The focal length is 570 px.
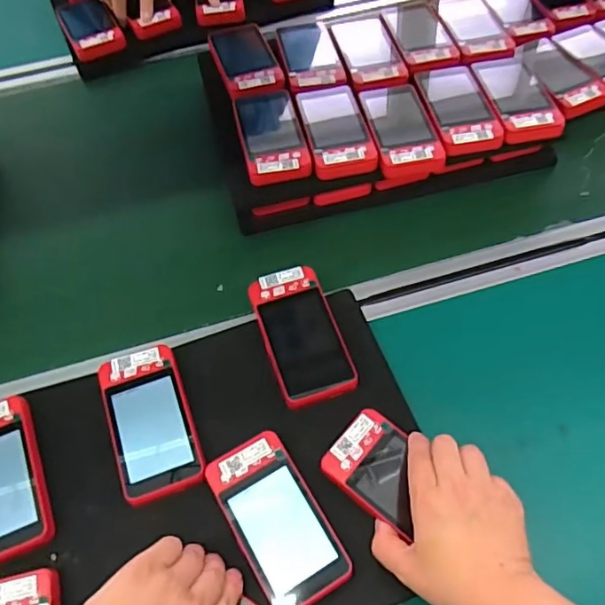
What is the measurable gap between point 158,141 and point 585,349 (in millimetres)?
552

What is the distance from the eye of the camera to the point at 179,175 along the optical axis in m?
0.73

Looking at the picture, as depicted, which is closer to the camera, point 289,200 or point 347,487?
point 347,487

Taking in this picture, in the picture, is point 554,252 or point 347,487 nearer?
point 347,487

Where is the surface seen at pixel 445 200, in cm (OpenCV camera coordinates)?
(14.9, -10.6, 59.3)

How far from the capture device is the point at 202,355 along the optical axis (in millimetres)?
506

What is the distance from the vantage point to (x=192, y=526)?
423mm

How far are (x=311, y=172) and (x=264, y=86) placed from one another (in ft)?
0.41

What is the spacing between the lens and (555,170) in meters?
0.60

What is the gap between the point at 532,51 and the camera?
2.101 feet

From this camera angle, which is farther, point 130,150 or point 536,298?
point 130,150

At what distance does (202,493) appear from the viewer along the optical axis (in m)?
0.43

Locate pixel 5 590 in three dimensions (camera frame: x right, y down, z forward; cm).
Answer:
(-20.5, 19.9, 39.4)

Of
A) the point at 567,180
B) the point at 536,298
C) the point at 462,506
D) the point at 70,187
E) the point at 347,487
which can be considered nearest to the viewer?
the point at 462,506

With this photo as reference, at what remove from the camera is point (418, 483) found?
1.257ft

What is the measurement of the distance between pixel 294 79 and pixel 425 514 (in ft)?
1.48

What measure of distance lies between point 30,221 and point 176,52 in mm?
283

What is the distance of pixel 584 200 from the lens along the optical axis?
58.6cm

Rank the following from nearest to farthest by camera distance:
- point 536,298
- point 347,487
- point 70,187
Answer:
point 347,487, point 536,298, point 70,187

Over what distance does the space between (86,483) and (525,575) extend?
0.32 m

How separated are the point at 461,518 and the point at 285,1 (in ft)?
2.15

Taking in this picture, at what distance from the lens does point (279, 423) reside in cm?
49.3

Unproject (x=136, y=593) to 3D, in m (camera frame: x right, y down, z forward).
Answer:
(-0.093, 0.163, 0.320)
